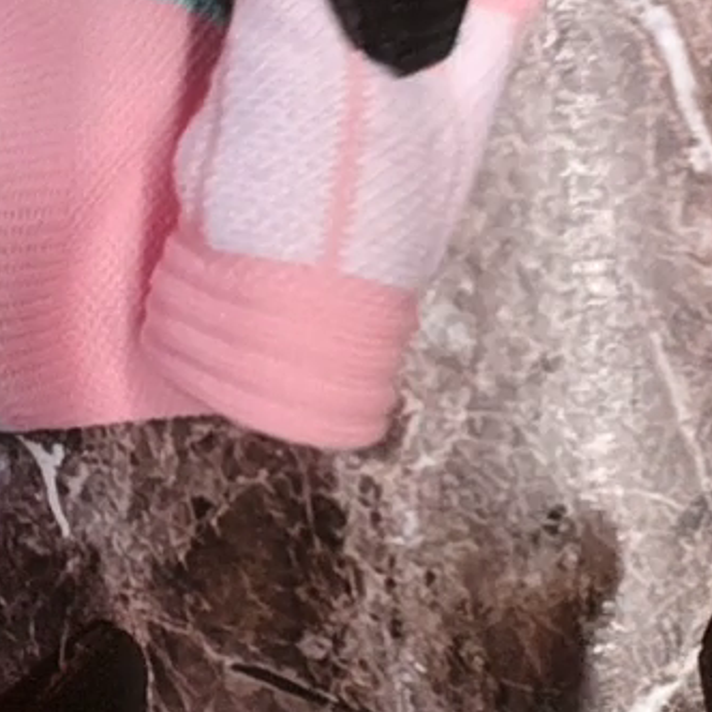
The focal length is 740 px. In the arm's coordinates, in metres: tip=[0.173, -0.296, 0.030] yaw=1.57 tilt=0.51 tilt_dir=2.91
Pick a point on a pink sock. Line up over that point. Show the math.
Pink sock: at (324, 168)
Spot straight below the gripper: (411, 615)
Gap right in the image ~ -0.013 m
Gap up in the image ~ 0.064 m
Image right, in the arm's axes = (cos(yaw), sin(yaw)) = (cos(1.57), sin(1.57)) = (0.001, 1.000)
Image up, in the arm's axes = (-sin(yaw), cos(yaw)) = (-1.000, 0.001)
Move = gap right * image right + gap up * image up = -0.013 * (0.001, 1.000) + 0.064 * (-1.000, 0.001) = (-0.064, -0.013) m
Target = tip + move = (0.173, -0.296) + (-0.064, -0.013) = (0.109, -0.309) m
Length of the move = sqrt((-0.064)**2 + (-0.013)**2) = 0.065 m
Already lined up (within 0.02 m)? 0.065 >= 0.02, so no
